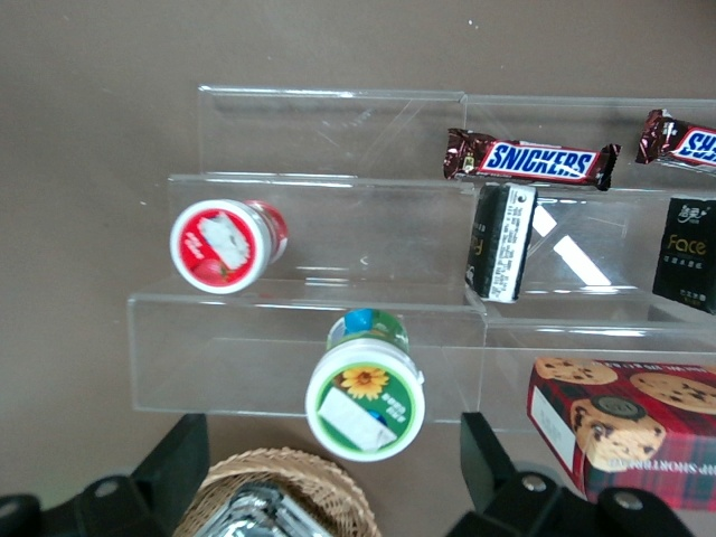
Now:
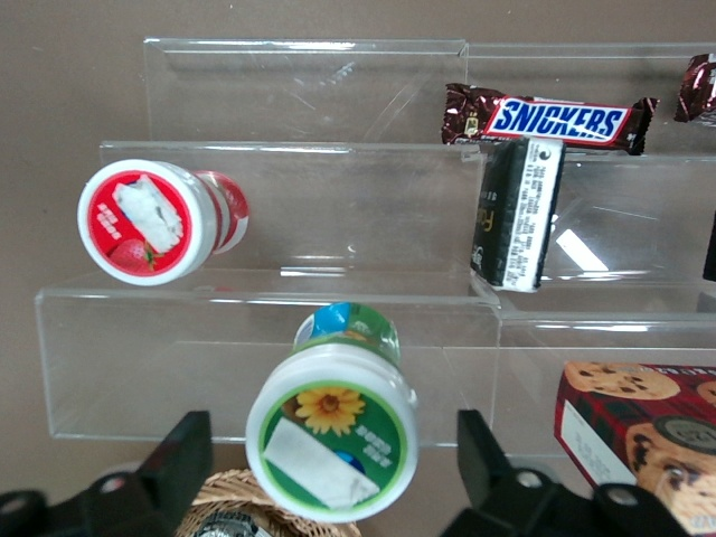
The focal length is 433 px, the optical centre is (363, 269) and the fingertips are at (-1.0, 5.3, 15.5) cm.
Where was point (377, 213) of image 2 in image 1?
[390, 236]
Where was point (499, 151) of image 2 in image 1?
[488, 193]
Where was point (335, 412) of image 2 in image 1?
[368, 383]
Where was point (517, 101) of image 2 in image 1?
[506, 144]
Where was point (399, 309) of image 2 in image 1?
[408, 314]
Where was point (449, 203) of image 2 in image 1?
[448, 229]
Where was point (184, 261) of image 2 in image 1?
[249, 275]
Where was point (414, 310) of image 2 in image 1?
[419, 315]
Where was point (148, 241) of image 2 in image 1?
[223, 260]
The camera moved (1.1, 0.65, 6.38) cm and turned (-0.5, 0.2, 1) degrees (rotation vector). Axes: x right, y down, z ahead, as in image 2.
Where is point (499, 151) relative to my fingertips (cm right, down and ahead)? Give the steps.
Match in image 1: (488, 193)
Lens distortion: small
Corrected for the turn = (488, 193) rotated by (0.5, -0.2, -1) degrees = (485, 187)
Shift in y = 187 − 151 = 36 px
Pixels from centre = 187 − 269 = -82 px
Depth = (focal length × move down − pixels from centre × move ahead) ÷ shift = (433 × 0.65 − (-82) × 6.38) ÷ 36 = (281.45 − (-523.16)) ÷ 36 = 804.61 ÷ 36 = 22.4 cm
Right of the camera = (x − centre x) × depth ÷ focal length = (499 − 363) × 22.4 ÷ 433 = 7.0 cm
Down from the camera = (y − centre y) × depth ÷ focal length = (151 − 269) × 22.4 ÷ 433 = -6.1 cm
From the fingertips = (right, down, depth) − fingertips = (7.0, -6.1, 22.4) − (-1.0, 5.3, 15.5) = (8.0, -11.4, 6.9) cm
Between the fingers? no
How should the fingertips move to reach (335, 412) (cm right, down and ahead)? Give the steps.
Match in image 1: (368, 383)
Lens distortion: small
Corrected for the turn = (368, 383) rotated by (0.5, -0.2, -1) degrees = (368, 379)
Shift in x = 368 − 335 = 33 px
Pixels from centre = 368 − 363 = 5 px
Depth = (focal length × move right − pixels from centre × move ahead) ÷ shift = (433 × 1.1 − 5 × 6.38) ÷ 33 = (476.3 − 31.9) ÷ 33 = 444.4 ÷ 33 = 13.5 cm
Right of the camera = (x − centre x) × depth ÷ focal length = (335 − 363) × 13.5 ÷ 433 = -0.9 cm
Down from the camera = (y − centre y) × depth ÷ focal length = (412 − 269) × 13.5 ÷ 433 = 4.5 cm
From the fingertips = (right, down, depth) − fingertips = (-0.9, 4.5, 13.5) − (-1.0, 5.3, 15.5) = (0.1, -0.8, -2.0) cm
Between the fingers? maybe
